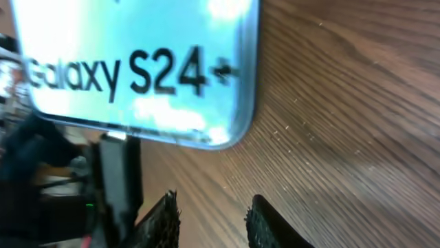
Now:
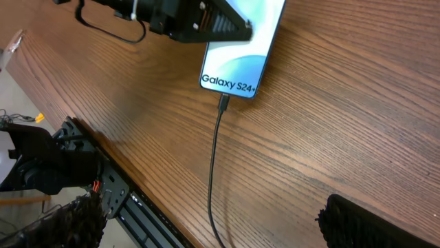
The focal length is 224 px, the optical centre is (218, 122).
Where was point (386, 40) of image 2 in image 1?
out of view
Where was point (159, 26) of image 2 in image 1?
moved
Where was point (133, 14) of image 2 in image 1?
out of view
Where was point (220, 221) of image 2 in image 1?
out of view
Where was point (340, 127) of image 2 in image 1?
out of view
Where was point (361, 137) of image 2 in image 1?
out of view
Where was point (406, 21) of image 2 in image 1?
out of view
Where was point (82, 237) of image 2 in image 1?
on the gripper
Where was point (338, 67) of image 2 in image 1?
out of view
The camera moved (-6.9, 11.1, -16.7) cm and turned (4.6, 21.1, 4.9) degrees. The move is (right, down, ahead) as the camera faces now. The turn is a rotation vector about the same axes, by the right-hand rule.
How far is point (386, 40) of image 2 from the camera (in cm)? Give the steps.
Match in image 1: out of view, so can't triangulate
Depth ≈ 29.1 cm
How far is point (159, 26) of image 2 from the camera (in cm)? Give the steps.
Match in image 1: it moved, so can't triangulate
Depth ≈ 21.3 cm
